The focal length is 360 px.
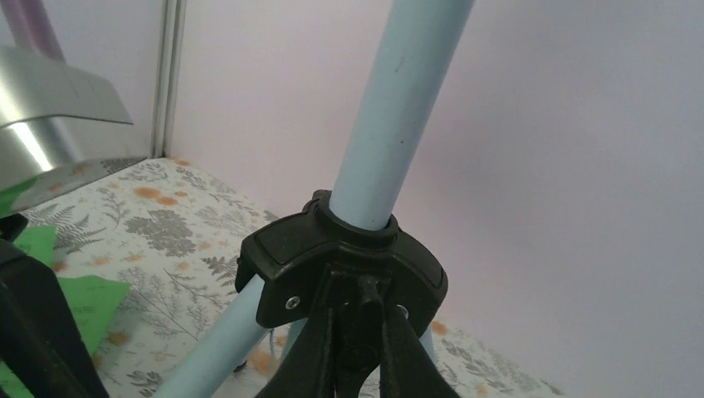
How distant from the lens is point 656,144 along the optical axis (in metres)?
0.385

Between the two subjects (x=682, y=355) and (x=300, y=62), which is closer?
(x=682, y=355)

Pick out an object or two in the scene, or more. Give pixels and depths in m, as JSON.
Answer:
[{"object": "black collar", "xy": [339, 264], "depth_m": 0.095}]

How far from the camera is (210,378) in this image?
97mm

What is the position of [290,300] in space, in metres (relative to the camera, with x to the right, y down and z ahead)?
(-0.017, 0.026, 0.094)

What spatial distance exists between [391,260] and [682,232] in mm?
459

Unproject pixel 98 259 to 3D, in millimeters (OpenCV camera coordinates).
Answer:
(-323, 72, 447)

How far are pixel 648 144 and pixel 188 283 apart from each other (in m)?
0.569

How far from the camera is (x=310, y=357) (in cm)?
6.7

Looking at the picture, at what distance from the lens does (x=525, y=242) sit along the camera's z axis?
47.4 centimetres

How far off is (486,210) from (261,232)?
0.445m

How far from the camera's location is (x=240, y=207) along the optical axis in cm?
67.2

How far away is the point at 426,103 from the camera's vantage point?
89mm

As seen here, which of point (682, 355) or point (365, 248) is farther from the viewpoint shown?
point (682, 355)

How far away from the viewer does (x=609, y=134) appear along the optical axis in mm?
403

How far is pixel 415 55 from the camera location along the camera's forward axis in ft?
0.272

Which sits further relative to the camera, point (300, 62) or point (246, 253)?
point (300, 62)

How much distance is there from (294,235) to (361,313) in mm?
28
